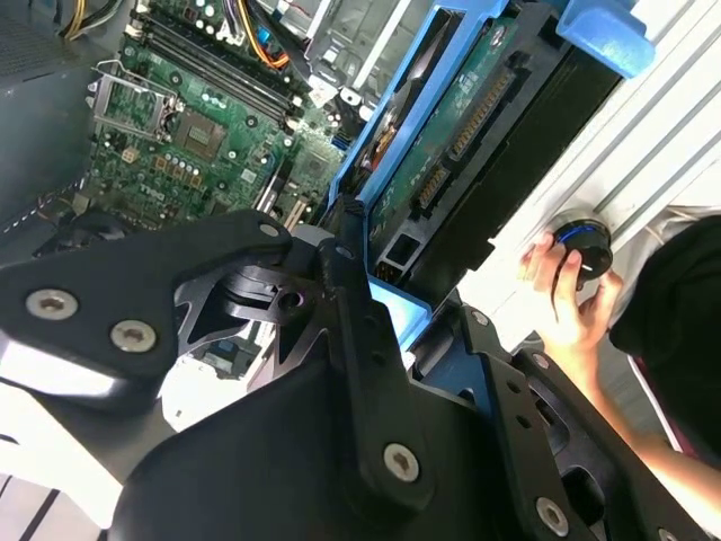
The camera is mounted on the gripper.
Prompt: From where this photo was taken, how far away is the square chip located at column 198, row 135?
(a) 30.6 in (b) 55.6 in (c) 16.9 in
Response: (c) 16.9 in

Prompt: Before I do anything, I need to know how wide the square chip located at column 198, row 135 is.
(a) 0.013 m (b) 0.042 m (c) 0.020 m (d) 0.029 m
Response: (b) 0.042 m

